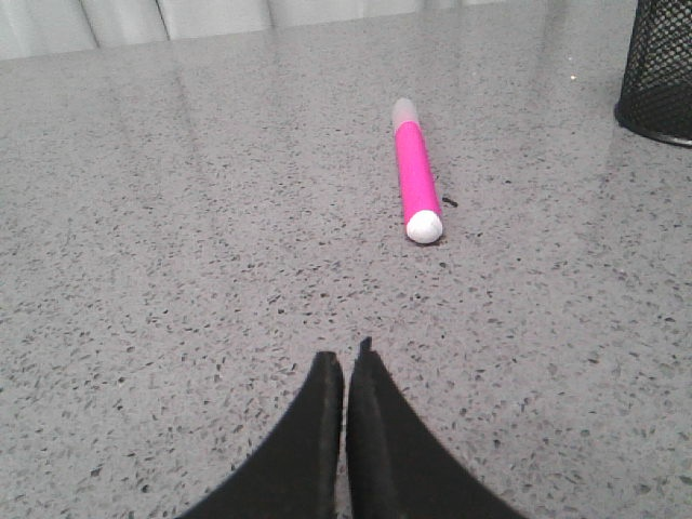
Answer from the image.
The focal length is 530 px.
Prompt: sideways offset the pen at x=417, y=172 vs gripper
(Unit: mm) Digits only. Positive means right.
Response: 37

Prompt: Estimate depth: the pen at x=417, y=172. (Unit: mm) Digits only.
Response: 257

